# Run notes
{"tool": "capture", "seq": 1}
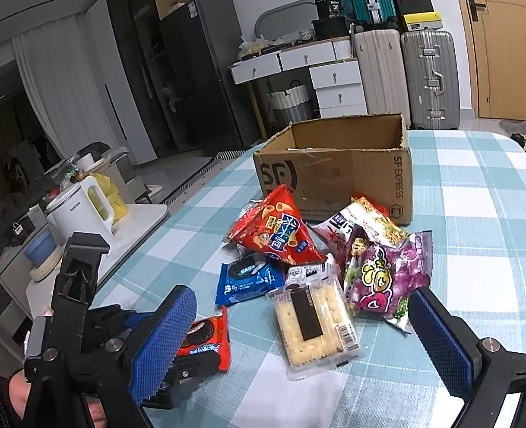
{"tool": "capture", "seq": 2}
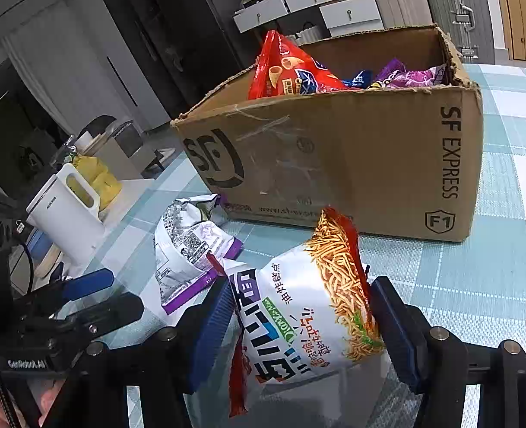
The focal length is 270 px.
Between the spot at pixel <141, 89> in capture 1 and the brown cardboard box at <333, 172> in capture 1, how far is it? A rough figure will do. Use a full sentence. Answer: As the crow flies, the brown cardboard box at <333, 172> in capture 1 to the spot at pixel <141, 89> in capture 1 is 321 cm.
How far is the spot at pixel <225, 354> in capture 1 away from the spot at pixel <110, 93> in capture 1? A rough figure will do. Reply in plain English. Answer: Straight-line distance, the spot at pixel <225, 354> in capture 1 to the spot at pixel <110, 93> in capture 1: 383 cm.
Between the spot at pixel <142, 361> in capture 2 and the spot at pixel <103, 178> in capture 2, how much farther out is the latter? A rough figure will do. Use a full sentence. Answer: Behind the spot at pixel <142, 361> in capture 2, at a greater camera distance, sits the spot at pixel <103, 178> in capture 2, by 75 cm.
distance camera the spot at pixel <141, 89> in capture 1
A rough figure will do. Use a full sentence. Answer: The estimated depth of the spot at pixel <141, 89> in capture 1 from the camera is 270 cm.
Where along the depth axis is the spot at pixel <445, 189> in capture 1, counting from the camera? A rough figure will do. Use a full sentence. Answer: The photo places the spot at pixel <445, 189> in capture 1 at a depth of 32 cm.
